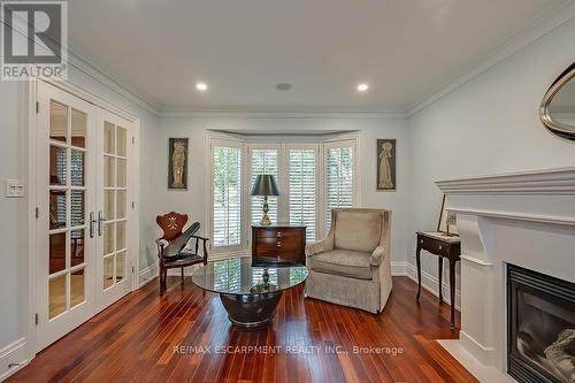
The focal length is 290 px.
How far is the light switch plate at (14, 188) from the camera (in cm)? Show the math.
Opposite edges: (6, 188), (24, 188)
Real span ≈ 13.2 cm
Apparent span = 24 - 6 = 18 px
Distance = focal length · real span / apparent span = 290 · 13.2 / 18 = 212.7 cm
